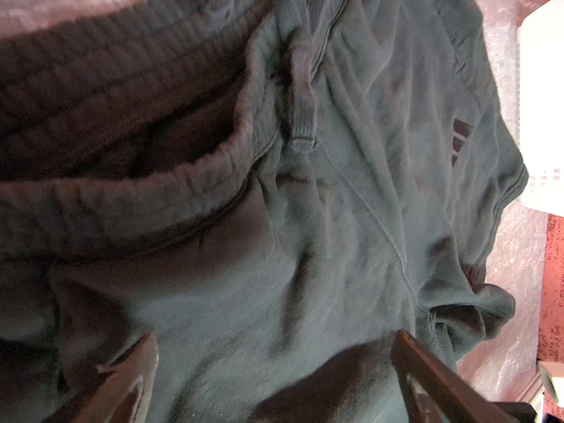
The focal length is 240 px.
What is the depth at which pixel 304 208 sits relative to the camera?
145mm

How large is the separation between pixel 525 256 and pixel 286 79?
0.60 metres

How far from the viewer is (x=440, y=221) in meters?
0.26

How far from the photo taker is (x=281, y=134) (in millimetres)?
135

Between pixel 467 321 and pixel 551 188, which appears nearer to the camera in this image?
pixel 467 321

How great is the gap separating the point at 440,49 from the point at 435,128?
75mm

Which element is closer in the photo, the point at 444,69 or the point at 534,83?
the point at 444,69

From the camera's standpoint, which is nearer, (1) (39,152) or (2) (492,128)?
(1) (39,152)

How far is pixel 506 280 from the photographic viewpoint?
428mm

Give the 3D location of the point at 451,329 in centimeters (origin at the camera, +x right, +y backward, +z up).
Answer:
(18.4, -26.6, -12.0)

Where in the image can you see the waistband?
(144, 198)

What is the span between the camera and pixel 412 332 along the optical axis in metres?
0.23

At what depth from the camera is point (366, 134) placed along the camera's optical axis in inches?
6.72

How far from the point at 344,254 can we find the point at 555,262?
0.73 m

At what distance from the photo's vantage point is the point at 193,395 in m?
0.13

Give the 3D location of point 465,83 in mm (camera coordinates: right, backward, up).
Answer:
(214, -284, 141)

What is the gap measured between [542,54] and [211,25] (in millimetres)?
491

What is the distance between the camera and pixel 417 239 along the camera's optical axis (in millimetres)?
239
